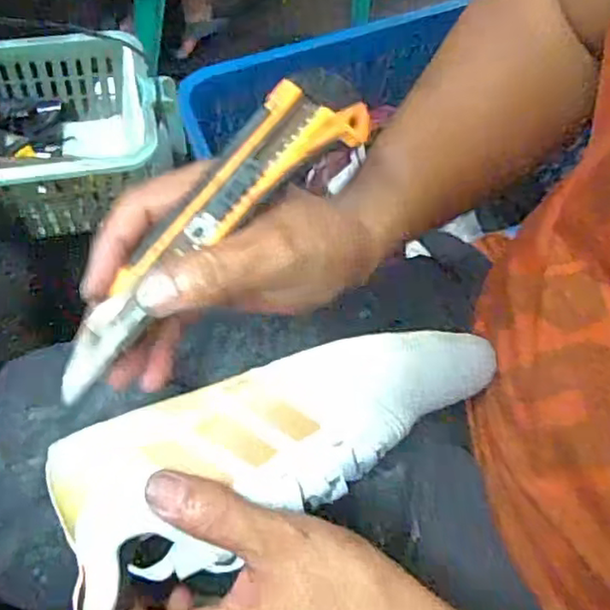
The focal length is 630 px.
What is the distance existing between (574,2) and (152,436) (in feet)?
1.047

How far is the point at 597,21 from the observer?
1.158 ft

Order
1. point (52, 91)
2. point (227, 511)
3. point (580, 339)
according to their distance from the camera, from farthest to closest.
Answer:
point (52, 91)
point (580, 339)
point (227, 511)

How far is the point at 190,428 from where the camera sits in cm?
29.5

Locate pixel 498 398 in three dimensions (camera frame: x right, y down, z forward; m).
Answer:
(0.094, 0.045, 0.346)

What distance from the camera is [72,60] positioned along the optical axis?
1.697 ft

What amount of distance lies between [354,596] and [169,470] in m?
0.091

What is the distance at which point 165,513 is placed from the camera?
10.73 inches

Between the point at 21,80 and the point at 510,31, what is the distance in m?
0.414

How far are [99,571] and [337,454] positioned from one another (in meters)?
0.122

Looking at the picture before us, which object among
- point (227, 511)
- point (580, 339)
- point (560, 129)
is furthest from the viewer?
point (560, 129)

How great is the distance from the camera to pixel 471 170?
384 mm

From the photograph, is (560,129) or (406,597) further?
(560,129)

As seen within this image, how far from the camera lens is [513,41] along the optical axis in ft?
1.191

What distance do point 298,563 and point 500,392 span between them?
13.7cm

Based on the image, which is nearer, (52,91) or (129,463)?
(129,463)

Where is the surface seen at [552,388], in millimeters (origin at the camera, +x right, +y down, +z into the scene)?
(113, 37, 326)

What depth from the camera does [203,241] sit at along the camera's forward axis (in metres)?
0.266

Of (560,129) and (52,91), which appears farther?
(52,91)

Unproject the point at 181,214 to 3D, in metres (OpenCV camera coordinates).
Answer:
(-0.055, -0.040, 0.263)

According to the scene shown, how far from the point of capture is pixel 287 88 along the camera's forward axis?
10.27 inches

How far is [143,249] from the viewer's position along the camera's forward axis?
10.34 inches

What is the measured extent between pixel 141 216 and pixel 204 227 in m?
0.028
